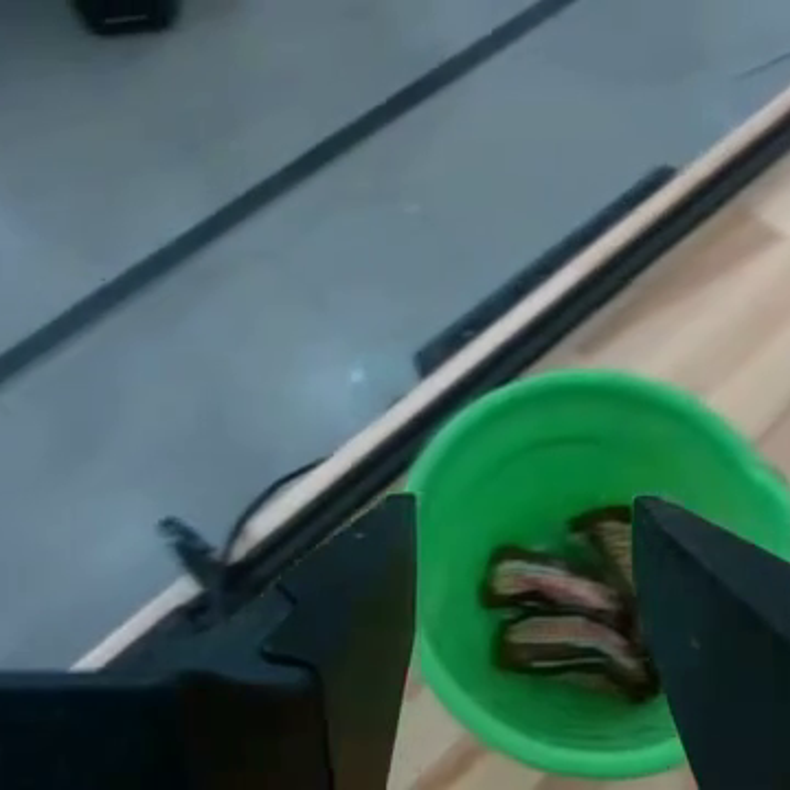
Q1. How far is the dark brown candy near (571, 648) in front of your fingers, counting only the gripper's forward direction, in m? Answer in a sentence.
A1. Depth-wise, along the approach, the dark brown candy near (571, 648) lies in front of the fingers by 0.204 meters.

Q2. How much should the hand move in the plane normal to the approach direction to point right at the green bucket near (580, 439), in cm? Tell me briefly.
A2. You'd move 4.8 centimeters to the right and 8.5 centimeters down.

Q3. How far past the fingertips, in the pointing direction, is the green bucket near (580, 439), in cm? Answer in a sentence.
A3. The green bucket near (580, 439) lies ahead of the gripper tips, along the gripper axis, by 23.4 centimeters.

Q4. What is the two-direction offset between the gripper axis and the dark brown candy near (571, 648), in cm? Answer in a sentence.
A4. It's 4.5 centimeters to the right and 18.8 centimeters down in the gripper's frame.

